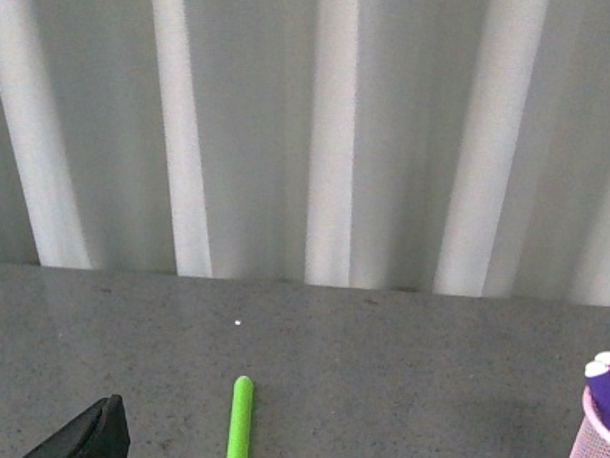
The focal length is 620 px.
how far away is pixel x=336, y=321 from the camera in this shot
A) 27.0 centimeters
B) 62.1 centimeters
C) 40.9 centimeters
B) 62.1 centimeters
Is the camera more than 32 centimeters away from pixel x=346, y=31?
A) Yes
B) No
A) Yes
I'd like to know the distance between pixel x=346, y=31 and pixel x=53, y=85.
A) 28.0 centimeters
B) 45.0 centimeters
A) 28.0 centimeters
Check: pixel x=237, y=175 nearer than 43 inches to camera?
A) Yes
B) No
A) Yes
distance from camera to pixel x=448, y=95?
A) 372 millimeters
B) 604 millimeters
B) 604 millimeters
